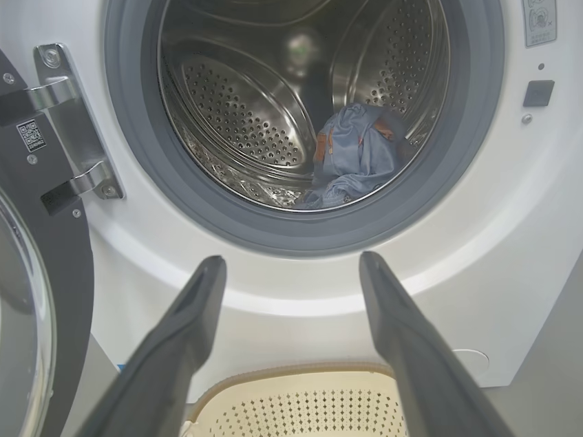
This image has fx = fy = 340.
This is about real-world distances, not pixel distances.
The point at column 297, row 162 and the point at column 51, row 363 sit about 50 centimeters from each other.
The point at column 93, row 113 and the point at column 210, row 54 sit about 32 centimeters from each other.
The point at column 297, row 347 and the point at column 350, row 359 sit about 7 centimeters from each other.
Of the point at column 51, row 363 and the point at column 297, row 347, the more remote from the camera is the point at column 297, row 347.
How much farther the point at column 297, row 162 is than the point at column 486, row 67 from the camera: 38 centimeters.
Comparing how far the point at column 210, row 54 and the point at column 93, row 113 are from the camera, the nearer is the point at column 93, row 113.
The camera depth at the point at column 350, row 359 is 43 centimeters.
